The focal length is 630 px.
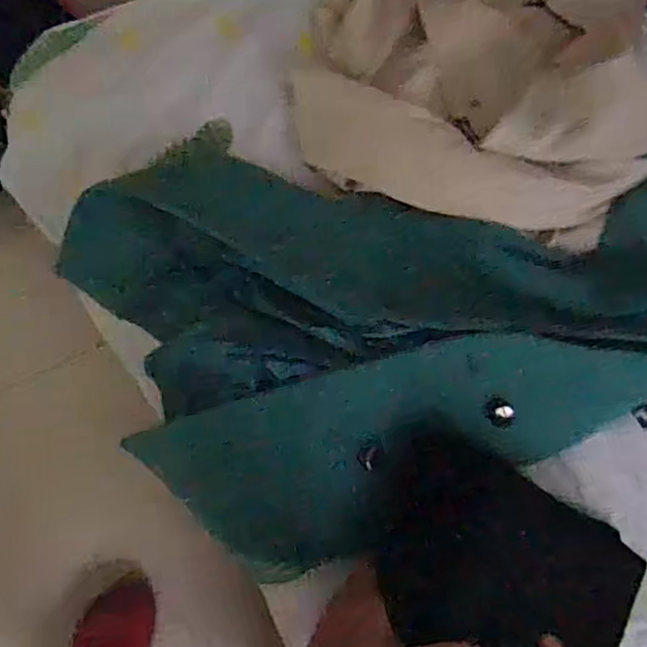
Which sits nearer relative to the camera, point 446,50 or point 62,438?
point 446,50

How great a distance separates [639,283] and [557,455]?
0.598ft

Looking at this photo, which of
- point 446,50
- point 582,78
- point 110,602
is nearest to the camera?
point 582,78

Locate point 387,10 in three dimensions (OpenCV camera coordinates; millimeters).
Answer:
(70, -337, 664)

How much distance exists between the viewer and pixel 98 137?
0.647 metres

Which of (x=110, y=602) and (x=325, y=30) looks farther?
(x=110, y=602)

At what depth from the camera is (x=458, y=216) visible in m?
0.606

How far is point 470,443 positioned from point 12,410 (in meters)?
1.165

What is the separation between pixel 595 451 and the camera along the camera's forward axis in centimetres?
62.9

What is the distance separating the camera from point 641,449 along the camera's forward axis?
641 millimetres

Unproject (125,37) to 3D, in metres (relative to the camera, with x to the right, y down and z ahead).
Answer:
(-0.210, -0.304, 0.658)

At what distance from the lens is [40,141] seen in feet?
2.205

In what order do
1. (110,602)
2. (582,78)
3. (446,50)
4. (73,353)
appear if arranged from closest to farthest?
(582,78) → (446,50) → (110,602) → (73,353)

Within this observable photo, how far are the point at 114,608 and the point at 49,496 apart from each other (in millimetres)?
454

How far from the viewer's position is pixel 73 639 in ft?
3.477

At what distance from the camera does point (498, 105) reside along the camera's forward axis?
0.578m

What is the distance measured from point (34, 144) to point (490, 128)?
18.85 inches

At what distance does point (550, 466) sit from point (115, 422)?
1.107m

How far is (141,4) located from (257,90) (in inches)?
6.50

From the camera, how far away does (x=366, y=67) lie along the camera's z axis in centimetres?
64.0

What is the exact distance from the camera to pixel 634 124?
1.841 ft

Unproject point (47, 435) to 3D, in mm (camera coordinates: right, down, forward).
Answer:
(-618, 249, 1443)

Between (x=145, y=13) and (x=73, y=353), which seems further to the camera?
(x=73, y=353)
